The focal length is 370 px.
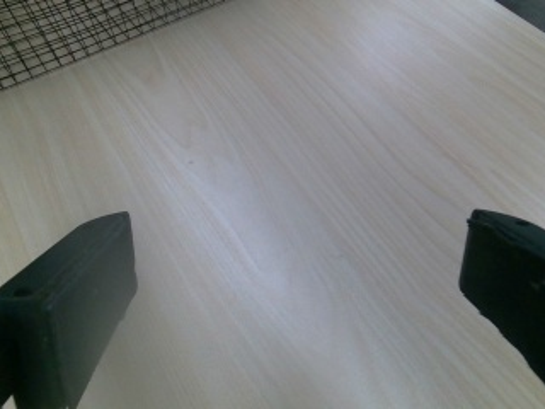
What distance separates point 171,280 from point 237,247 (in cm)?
4.7

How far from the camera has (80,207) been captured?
25.6 centimetres

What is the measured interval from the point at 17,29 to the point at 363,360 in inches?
16.18

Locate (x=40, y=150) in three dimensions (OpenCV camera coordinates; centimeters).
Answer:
(-17.8, -4.1, 27.8)

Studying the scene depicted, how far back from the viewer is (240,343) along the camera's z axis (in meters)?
0.217

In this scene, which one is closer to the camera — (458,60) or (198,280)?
(198,280)

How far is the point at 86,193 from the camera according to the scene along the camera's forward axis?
0.261m

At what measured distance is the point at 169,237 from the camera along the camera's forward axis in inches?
9.73

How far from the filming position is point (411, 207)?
26.4 centimetres

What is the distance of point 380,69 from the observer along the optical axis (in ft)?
1.084

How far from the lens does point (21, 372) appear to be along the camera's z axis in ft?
0.199

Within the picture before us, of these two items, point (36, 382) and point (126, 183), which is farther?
point (126, 183)

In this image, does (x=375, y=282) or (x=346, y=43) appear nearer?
(x=375, y=282)

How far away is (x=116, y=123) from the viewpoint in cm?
29.2

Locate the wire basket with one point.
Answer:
(33, 34)

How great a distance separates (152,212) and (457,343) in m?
0.211

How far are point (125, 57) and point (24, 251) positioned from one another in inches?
7.46

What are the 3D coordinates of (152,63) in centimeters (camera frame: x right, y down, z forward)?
(-10.7, -12.5, 32.6)
